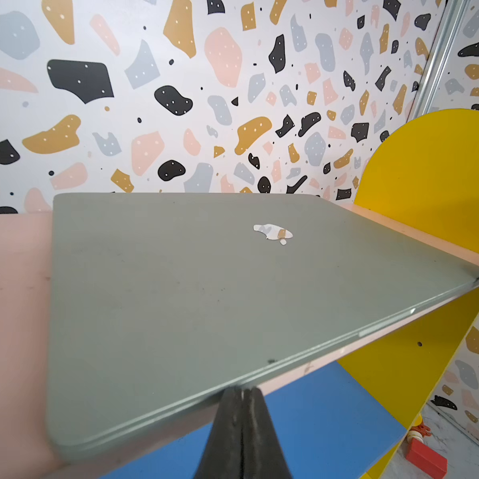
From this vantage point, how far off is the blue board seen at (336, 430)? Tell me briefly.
Estimated at 37.5 cm.
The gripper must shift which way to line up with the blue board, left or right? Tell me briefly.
Right.
